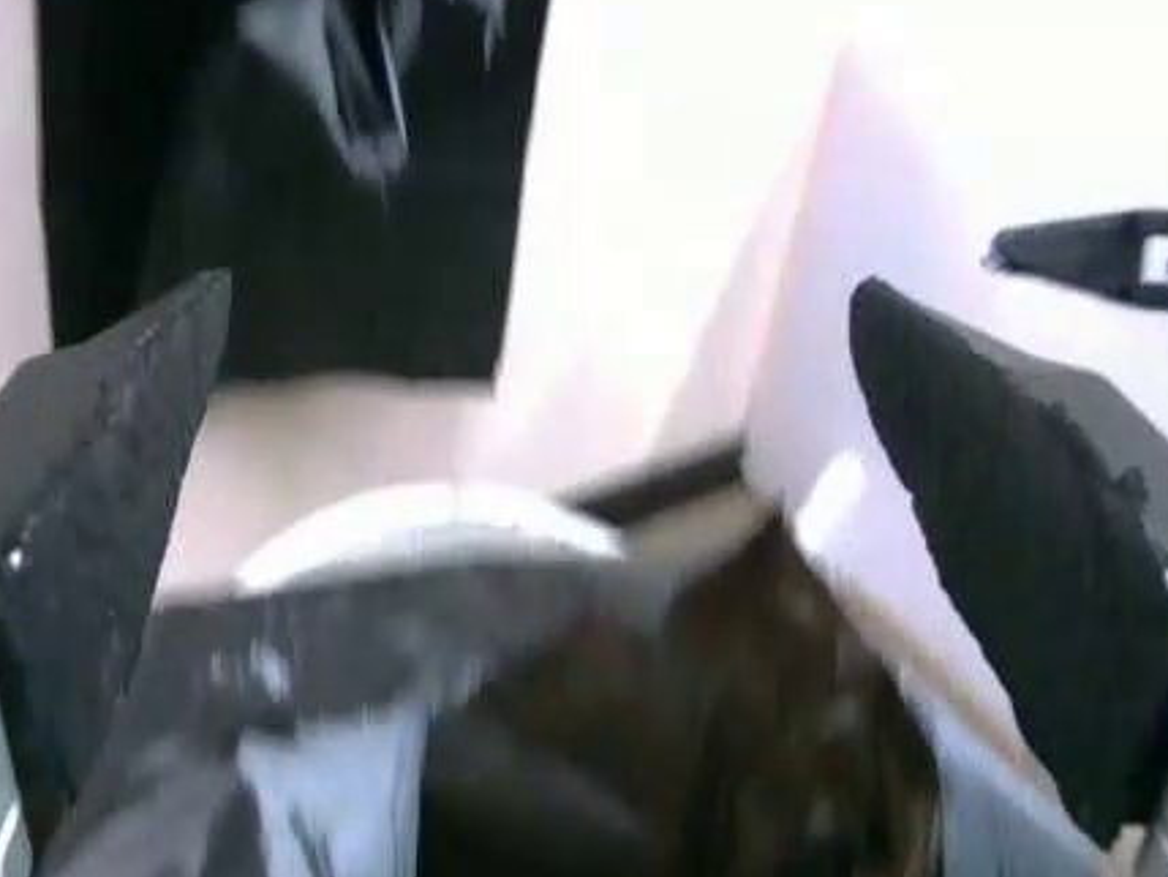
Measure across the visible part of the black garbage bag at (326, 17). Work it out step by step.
Actual span ≈ 27.8 cm
Edges: (39, 17), (543, 17)
Apparent span = 543 − 39 = 504 px
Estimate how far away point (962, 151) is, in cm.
76.0
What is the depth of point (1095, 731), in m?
0.087
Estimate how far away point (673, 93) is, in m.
0.744
